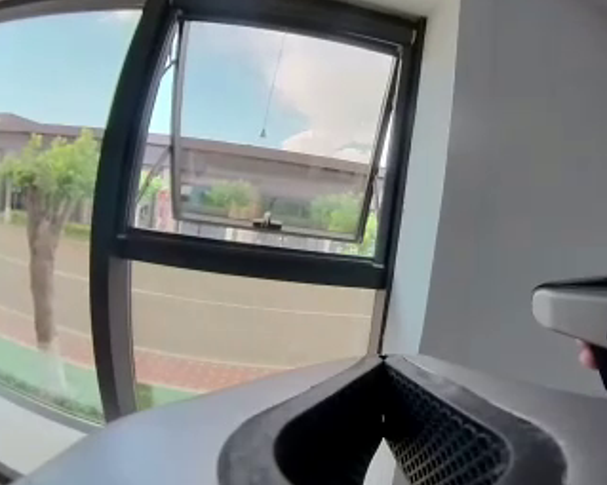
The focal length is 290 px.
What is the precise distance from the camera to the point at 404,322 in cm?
72.3

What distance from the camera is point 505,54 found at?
1.732ft

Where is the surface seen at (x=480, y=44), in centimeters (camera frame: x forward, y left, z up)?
(52.7, -41.8, 50.2)

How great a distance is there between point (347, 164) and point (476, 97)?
608mm

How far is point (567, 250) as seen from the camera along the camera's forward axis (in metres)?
0.589

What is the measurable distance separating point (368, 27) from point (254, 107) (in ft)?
1.629

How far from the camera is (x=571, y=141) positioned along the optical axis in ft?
1.810

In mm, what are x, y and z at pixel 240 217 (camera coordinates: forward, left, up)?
(1195, 257, 98)

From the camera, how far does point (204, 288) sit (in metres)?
1.021

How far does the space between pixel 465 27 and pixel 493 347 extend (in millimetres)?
841

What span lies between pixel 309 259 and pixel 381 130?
1.855 feet

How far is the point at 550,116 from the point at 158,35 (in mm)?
1233

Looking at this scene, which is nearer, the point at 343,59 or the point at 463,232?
the point at 463,232

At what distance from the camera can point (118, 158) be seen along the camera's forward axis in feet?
2.716

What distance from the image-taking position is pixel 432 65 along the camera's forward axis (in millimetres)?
670

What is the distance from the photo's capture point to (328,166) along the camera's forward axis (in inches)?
43.77

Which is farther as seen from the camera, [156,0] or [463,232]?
[156,0]

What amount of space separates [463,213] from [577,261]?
0.442m

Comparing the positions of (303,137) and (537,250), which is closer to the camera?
(537,250)

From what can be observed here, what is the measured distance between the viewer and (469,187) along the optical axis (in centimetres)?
57.1

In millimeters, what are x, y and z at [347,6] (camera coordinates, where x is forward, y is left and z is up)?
(778, -104, 786)
